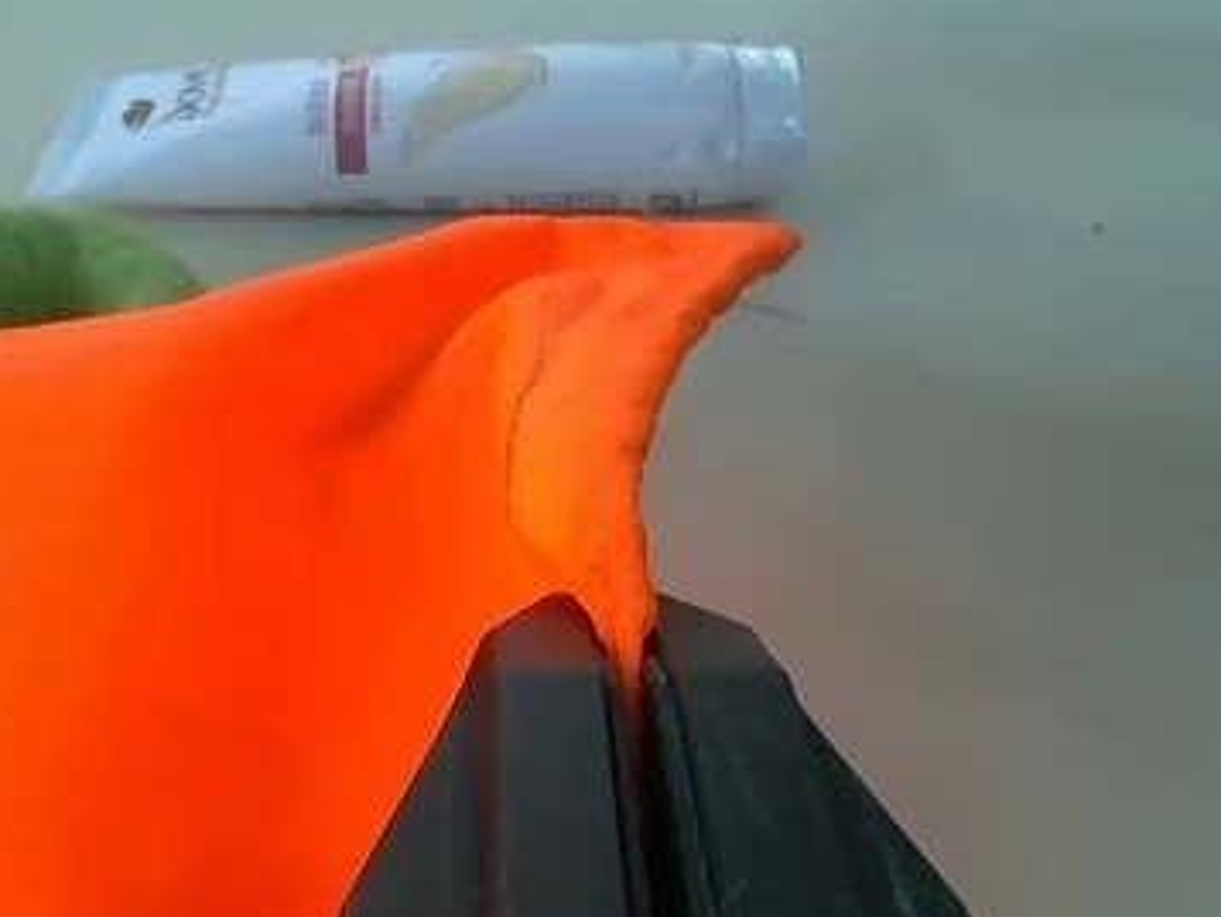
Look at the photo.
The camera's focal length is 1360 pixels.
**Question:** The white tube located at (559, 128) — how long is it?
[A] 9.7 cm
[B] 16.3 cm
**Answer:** B

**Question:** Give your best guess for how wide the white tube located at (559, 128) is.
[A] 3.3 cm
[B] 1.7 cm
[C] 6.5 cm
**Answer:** A

